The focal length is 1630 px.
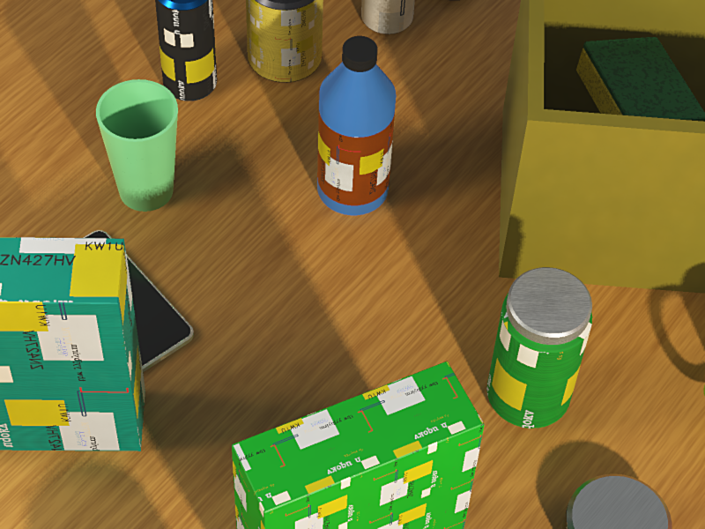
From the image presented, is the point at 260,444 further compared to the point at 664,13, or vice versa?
the point at 664,13

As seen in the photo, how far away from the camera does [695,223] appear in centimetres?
139.5

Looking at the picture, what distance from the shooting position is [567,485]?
1360 millimetres

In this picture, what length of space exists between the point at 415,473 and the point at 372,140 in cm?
37.2

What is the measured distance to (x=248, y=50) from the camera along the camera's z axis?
1605mm

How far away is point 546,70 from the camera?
152.7cm

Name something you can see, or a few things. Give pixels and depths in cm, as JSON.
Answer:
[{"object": "cup", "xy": [141, 158], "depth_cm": 143.4}, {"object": "jar", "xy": [539, 346], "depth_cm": 128.5}]

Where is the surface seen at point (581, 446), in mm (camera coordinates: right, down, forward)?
(194, 154, 1382)

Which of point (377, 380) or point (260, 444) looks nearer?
point (260, 444)

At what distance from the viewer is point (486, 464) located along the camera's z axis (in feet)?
4.493

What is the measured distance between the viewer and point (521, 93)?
54.53 inches

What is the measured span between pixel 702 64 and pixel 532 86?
0.847ft

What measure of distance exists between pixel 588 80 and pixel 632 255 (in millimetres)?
159

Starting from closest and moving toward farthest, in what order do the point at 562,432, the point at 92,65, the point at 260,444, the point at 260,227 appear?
the point at 260,444, the point at 562,432, the point at 260,227, the point at 92,65

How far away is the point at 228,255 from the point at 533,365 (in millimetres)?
328

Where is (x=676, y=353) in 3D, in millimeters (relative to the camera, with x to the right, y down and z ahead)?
(286, 79, 1439)

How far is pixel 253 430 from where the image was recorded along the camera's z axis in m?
1.381

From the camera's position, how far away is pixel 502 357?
4.357 feet
